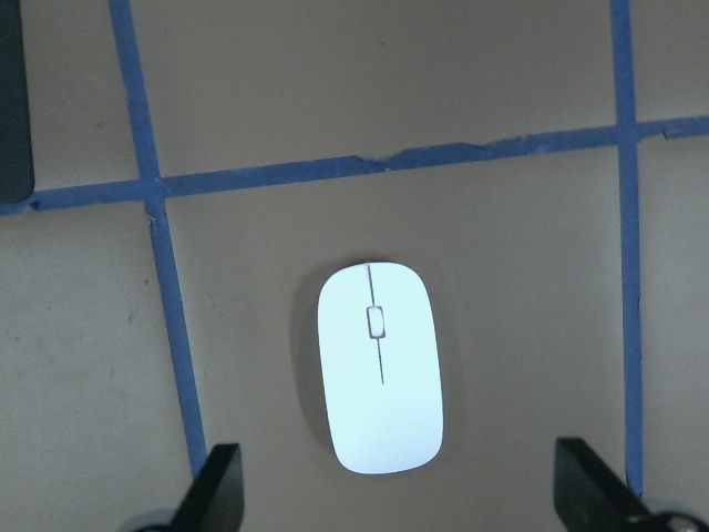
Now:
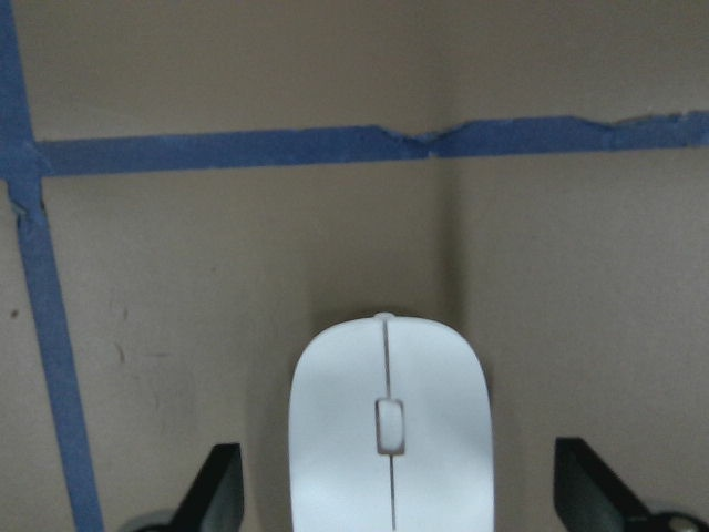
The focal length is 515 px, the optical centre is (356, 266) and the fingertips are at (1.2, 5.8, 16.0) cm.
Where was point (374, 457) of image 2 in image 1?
[368, 340]
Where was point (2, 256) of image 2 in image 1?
[141, 247]
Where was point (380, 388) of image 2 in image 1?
[368, 301]
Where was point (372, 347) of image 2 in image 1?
[362, 279]
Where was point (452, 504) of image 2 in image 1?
[415, 365]
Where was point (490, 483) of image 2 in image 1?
[435, 355]
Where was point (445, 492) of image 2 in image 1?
[410, 358]
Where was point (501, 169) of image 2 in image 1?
[426, 175]
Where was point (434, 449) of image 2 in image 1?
[402, 334]
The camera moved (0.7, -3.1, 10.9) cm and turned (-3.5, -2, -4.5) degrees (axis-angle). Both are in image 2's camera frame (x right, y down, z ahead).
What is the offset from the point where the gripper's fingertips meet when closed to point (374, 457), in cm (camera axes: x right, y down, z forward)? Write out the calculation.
Same point in image 1: (368, 340)
Lens distortion: small
Corrected for the turn = (368, 340) rotated by (3.5, 2, 4.5) degrees = (381, 310)
Shift in y = 310 - 457 = -147 px
Pixels from centre = 310 - 266 = 44 px
Depth = (focal length * move down - pixels from centre * move ahead) / shift = (515 * (-3.1) - 44 * 10.9) / (-147) = (-1596.5 - 479.6) / (-147) = -2076.1 / (-147) = 14.1 cm
Right of the camera = (x - centre x) * depth / focal length = (374 - 356) * 14.1 / 515 = 0.5 cm
Down from the camera = (y - centre y) * depth / focal length = (457 - 266) * 14.1 / 515 = 5.2 cm
Offset = (right, down, depth) - fingertips = (0.5, 5.2, 14.1) - (1.2, 5.8, 16.0) = (-0.7, -0.6, -1.9) cm
Between the fingers? yes
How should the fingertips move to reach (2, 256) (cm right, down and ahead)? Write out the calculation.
Same point in image 1: (141, 247)
Lens distortion: small
Corrected for the turn = (141, 247) rotated by (3.5, 2, 4.5) degrees = (164, 200)
Shift in x = 164 - 2 = 162 px
Pixels from centre = 164 - 356 = -192 px
Depth = (focal length * move right - pixels from centre * move ahead) / shift = (515 * 0.7 - (-192) * 10.9) / 162 = (360.5 - (-2092.8)) / 162 = 2453.3 / 162 = 15.1 cm
Right of the camera = (x - centre x) * depth / focal length = (2 - 356) * 15.1 / 515 = -10.4 cm
Down from the camera = (y - centre y) * depth / focal length = (256 - 266) * 15.1 / 515 = -0.3 cm
Offset = (right, down, depth) - fingertips = (-10.4, -0.3, 15.1) - (1.2, 5.8, 16.0) = (-11.6, -6.1, -0.9) cm
Between the fingers? no
